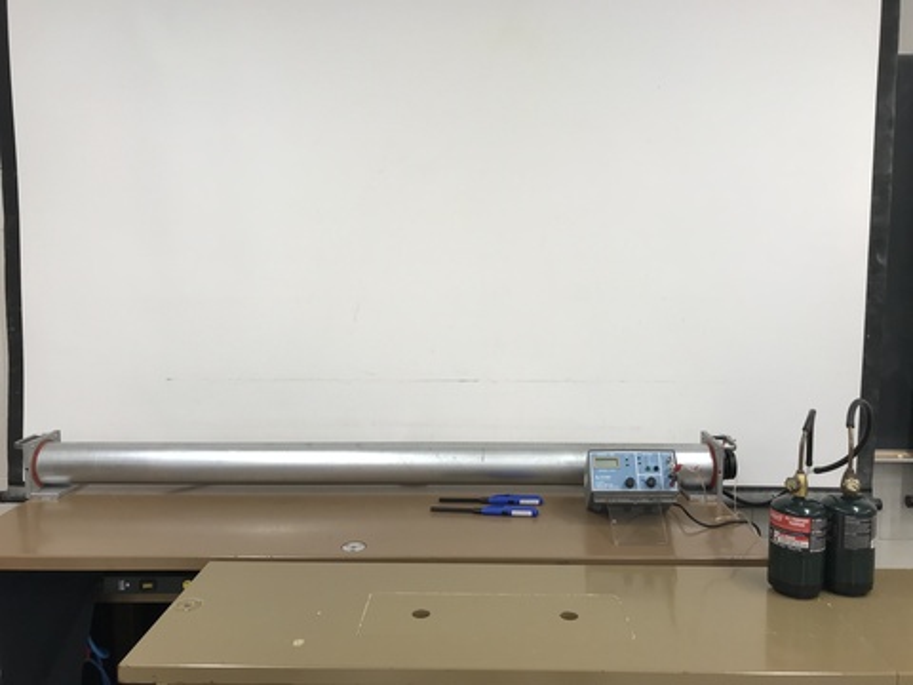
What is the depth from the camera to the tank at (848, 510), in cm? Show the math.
Edges: (854, 400), (851, 597)
Real size across the view ≈ 38.0 cm
Size in pixels = √((854 - 851)² + (597 - 400)²) = 197 px
Focal length ≈ 740 px
Distance from the camera = focal length · real size / size in pixels = 740 · 38.0 / 197 = 142.7 cm
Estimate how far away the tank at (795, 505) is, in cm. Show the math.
Edges: (809, 410), (808, 599)
Real size across the view ≈ 36.3 cm
Size in pixels = √((809 - 808)² + (599 - 410)²) = 189 px
Distance from the camera = focal length · real size / size in pixels = 740 · 36.3 / 189 = 142.1 cm
